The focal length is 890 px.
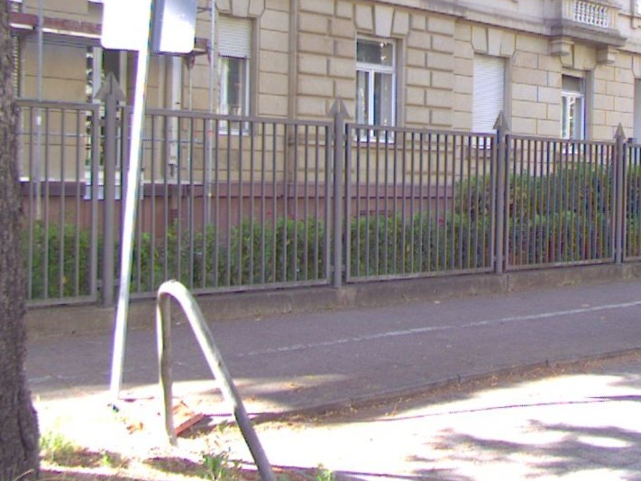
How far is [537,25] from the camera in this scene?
64.5ft

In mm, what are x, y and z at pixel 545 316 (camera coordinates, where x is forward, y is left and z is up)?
(9197, -2361, -766)

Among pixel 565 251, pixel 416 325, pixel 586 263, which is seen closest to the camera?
pixel 416 325

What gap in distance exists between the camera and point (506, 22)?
62.7ft

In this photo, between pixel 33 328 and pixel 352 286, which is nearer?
pixel 33 328

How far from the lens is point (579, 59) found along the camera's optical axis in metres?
20.8

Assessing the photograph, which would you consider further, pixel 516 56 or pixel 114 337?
pixel 516 56

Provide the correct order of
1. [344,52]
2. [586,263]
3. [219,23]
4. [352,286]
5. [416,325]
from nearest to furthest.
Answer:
[416,325], [352,286], [586,263], [219,23], [344,52]

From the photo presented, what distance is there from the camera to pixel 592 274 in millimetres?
12189

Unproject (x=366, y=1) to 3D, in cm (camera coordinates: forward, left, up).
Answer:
(1692, -90, 440)

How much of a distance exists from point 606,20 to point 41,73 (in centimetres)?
1339

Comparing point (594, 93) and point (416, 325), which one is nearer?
point (416, 325)

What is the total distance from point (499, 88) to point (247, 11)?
6.58m

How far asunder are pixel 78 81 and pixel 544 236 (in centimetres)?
739

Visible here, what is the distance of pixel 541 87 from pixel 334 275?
10377 millimetres

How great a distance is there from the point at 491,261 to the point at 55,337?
18.3 feet

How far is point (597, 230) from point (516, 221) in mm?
1781

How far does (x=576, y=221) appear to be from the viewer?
1253 cm

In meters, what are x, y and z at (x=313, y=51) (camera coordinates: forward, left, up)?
(16.33, 0.11, 3.32)

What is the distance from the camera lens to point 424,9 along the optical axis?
17752 mm

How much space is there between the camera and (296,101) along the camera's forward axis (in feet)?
53.2

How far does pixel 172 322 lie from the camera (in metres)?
8.61

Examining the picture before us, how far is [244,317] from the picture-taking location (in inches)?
351
